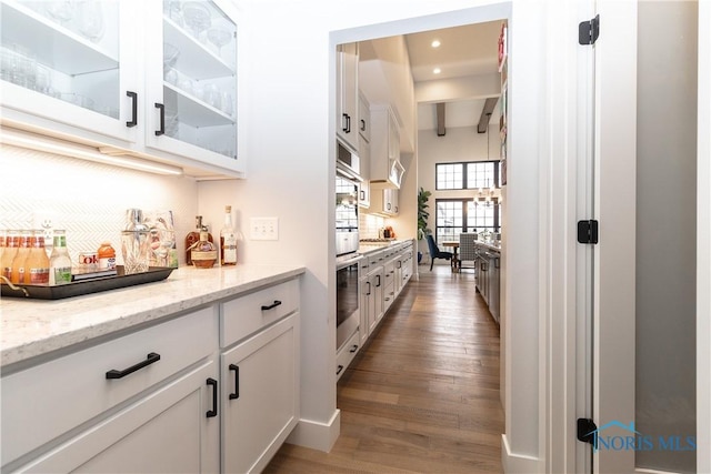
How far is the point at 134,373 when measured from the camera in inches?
31.9

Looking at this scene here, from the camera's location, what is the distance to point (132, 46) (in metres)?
1.16

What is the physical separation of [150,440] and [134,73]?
3.81 ft

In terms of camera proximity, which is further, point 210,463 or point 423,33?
point 423,33

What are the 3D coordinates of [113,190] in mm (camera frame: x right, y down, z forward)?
(-1023, -198, 1412)

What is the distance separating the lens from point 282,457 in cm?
163

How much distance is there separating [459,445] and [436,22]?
212 centimetres

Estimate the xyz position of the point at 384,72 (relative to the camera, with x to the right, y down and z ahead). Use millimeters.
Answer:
(321, -1794, 3637)

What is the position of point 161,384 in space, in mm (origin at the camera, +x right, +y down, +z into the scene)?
(-523, 398, 899)

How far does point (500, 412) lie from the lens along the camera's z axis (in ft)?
6.70

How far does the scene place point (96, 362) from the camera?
72 centimetres

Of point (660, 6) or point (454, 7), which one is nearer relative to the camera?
point (660, 6)

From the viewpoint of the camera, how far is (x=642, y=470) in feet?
4.20

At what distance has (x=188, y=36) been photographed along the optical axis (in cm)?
142

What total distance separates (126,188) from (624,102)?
202cm

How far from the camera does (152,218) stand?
1514 millimetres

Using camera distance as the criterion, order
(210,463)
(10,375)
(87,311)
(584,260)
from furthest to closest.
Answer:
1. (584,260)
2. (210,463)
3. (87,311)
4. (10,375)

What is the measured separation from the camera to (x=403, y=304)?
4789 millimetres

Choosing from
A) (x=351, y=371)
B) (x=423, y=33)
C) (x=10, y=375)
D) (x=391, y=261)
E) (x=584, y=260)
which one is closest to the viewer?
(x=10, y=375)

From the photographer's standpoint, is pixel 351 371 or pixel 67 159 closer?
pixel 67 159

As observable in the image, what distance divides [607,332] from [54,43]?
6.92ft

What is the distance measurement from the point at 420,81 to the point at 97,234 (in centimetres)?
667

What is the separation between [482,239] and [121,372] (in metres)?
5.90
